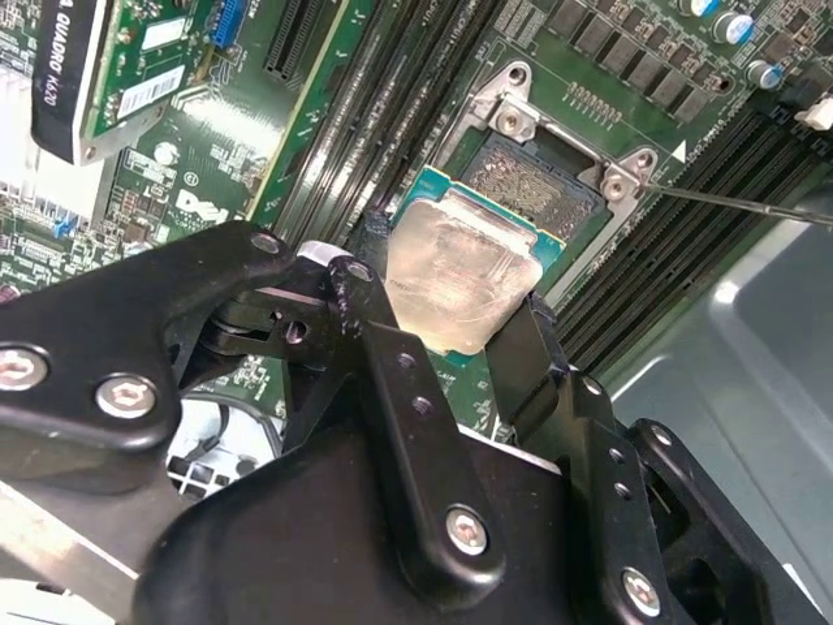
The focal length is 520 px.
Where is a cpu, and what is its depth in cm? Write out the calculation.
Location: (454, 275)
Edges: (390, 233), (516, 306)
Size in the image = √((516 - 390)² + (306 - 233)²) = 146 px
Physical size ≈ 4.2 cm
Depth = focal length × physical size / size in the image = 520 × 4.2 / 146 = 15.0 cm
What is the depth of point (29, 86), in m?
0.162
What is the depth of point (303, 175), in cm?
18.3
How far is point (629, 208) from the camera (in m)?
0.192
